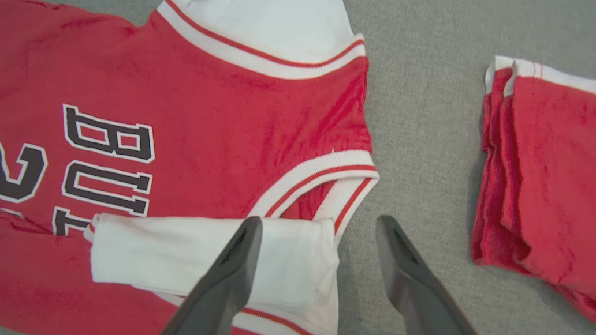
From where the picture was taken, the spot at pixel x=439, y=297 is about 0.07 m away.
From the spot at pixel x=566, y=31 to the spot at pixel x=391, y=237 it is 0.29 m.
In the real scene, the spot at pixel x=443, y=120 and the spot at pixel x=453, y=130 are separated by 0.01 m, point to point.
Between the spot at pixel x=157, y=97 and the spot at pixel x=592, y=83, the distance is 0.29 m.
Checking the spot at pixel x=453, y=130 against the spot at pixel x=391, y=237, the farther from the camera turns out to be the spot at pixel x=453, y=130.
Of the spot at pixel x=592, y=83 and the spot at pixel x=566, y=31, the lower depth value goes to the spot at pixel x=592, y=83.
The estimated depth of the spot at pixel x=157, y=97 from the camera is 0.21 m.
Relative to the camera, the spot at pixel x=443, y=120 sits at a depth of 0.20 m.
